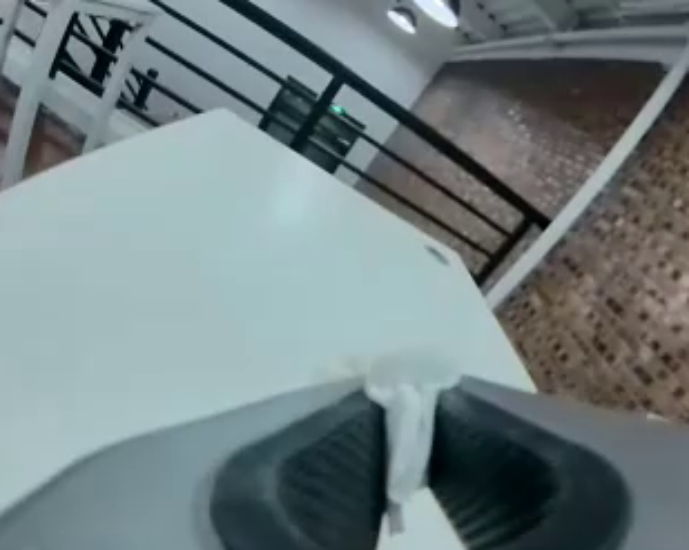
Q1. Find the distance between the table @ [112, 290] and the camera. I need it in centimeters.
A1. From where the picture was taken, the table @ [112, 290] is about 19.4 cm away.

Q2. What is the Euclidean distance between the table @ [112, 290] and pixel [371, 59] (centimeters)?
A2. Pixel [371, 59] lies at a distance from the table @ [112, 290] of about 603.2 cm.

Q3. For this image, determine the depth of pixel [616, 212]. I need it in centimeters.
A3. The depth of pixel [616, 212] is 140.3 cm.

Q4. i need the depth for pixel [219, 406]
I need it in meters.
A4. The distance between the lens and pixel [219, 406] is 0.190 m.

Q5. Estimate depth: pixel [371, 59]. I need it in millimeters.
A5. The estimated depth of pixel [371, 59] from the camera is 4940 mm.

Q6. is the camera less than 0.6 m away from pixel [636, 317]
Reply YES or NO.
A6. NO.

